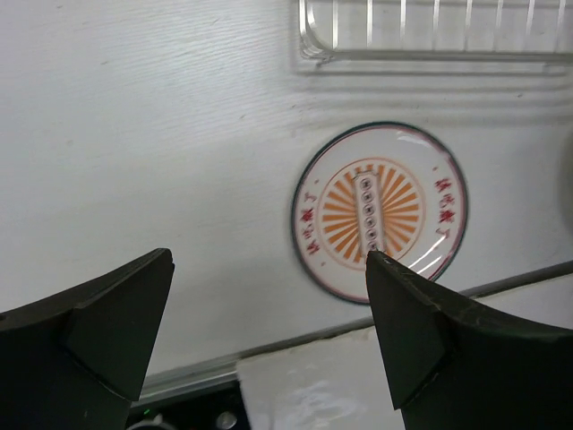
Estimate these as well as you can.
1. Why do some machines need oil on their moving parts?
Oil reduces friction, so the parts move smoothly and wear out more slowly.
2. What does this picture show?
A robot's or hand-held gripper's two dark fingers are near a round patterned plate with Chinese characters, with part of a wire rack at the top.
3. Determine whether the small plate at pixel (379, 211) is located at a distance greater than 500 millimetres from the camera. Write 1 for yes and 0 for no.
0
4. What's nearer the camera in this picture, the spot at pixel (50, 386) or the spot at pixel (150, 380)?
The spot at pixel (50, 386)
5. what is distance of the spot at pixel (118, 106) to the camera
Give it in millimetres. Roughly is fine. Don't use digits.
Three hundred four millimetres
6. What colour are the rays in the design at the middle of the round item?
Orange
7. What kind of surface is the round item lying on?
A plain, pale flat surface
